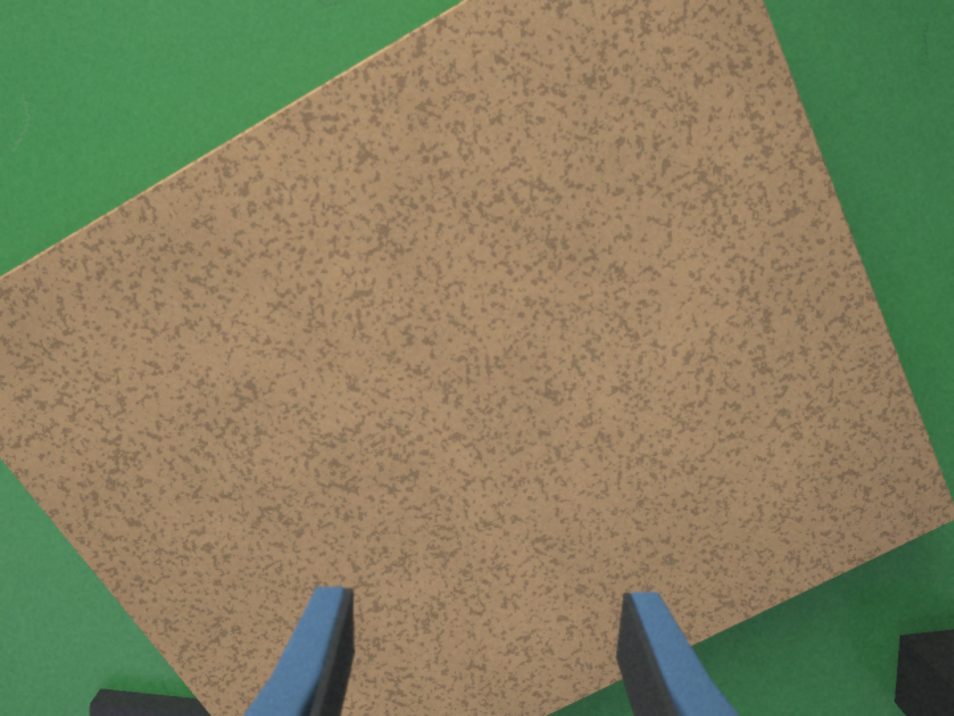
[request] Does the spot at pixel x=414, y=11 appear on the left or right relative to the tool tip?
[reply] Left.
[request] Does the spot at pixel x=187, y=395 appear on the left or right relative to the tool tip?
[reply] Left.
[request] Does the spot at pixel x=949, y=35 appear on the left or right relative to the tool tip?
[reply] Right.
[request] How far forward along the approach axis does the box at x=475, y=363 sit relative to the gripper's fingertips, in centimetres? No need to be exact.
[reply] Approximately 9 cm.
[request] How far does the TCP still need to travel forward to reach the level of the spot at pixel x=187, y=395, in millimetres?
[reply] Approximately 87 mm.
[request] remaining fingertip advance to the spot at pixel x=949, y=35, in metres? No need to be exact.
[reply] Approximately 0.12 m.
